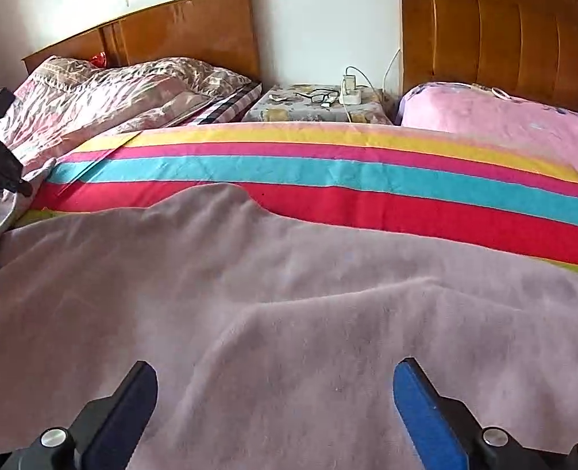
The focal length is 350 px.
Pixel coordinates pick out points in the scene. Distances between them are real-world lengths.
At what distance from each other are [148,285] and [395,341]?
17.9cm

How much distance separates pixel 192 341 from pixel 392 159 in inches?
11.83

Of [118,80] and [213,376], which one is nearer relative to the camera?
[213,376]

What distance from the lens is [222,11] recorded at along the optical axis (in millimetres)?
1317

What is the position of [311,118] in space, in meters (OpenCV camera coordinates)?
(0.078, -0.408, 1.194)

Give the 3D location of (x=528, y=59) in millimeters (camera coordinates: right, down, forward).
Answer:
(912, -701, 1011)

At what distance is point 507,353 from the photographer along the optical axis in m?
0.174

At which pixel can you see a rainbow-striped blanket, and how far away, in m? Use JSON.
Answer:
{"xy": [361, 170], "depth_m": 0.377}

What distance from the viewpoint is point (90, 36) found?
144.3 cm

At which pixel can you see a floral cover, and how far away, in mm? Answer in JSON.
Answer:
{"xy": [114, 90], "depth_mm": 1272}

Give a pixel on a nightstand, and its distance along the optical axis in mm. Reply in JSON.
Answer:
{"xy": [320, 101], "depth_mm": 1262}

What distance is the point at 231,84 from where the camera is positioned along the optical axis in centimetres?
136.4

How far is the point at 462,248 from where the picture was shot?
9.33 inches

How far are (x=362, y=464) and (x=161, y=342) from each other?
0.142m

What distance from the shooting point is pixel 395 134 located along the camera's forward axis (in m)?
0.451

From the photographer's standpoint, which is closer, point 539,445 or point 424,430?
point 424,430

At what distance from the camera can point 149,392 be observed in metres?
0.102

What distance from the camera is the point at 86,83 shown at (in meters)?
1.384

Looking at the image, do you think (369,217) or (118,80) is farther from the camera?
(118,80)

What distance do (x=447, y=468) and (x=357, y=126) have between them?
1.523 ft
